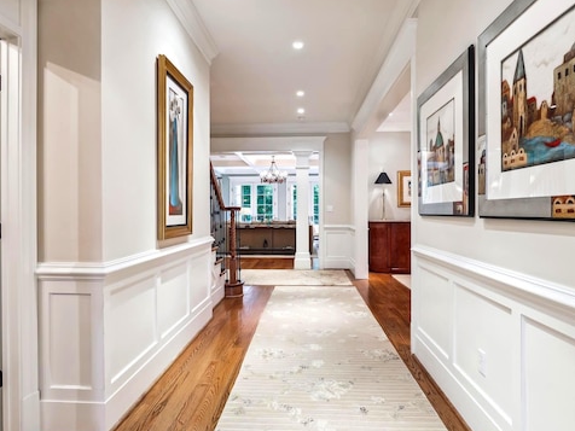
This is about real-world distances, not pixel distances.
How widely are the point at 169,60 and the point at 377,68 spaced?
7.84 feet

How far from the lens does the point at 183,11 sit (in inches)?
110

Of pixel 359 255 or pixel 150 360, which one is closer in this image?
pixel 150 360

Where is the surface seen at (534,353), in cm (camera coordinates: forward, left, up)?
(136, -91, -51)

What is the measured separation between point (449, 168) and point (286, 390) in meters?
1.66

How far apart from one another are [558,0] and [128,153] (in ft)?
6.73

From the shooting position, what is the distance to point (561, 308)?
1178 millimetres

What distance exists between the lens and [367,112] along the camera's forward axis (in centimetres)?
500

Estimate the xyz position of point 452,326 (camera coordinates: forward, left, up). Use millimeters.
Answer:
(2103, -947, -639)

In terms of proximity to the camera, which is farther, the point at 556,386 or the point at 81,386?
the point at 81,386

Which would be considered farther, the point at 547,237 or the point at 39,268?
the point at 39,268

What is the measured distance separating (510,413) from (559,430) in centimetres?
30

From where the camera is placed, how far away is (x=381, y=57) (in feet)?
12.4

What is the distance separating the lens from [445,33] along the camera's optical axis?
2.21 meters

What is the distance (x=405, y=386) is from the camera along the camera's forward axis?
232 centimetres

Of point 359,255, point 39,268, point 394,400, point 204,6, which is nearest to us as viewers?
point 39,268

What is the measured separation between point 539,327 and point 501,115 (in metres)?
0.86

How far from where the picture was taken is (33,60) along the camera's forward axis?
1.79 metres

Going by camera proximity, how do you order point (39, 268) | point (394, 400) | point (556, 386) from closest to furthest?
point (556, 386), point (39, 268), point (394, 400)

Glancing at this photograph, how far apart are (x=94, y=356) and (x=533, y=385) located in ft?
6.36

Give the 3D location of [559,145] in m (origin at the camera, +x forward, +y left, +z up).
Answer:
(1.20, -0.89, 0.23)

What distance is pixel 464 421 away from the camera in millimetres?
1899

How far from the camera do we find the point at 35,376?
5.94 feet
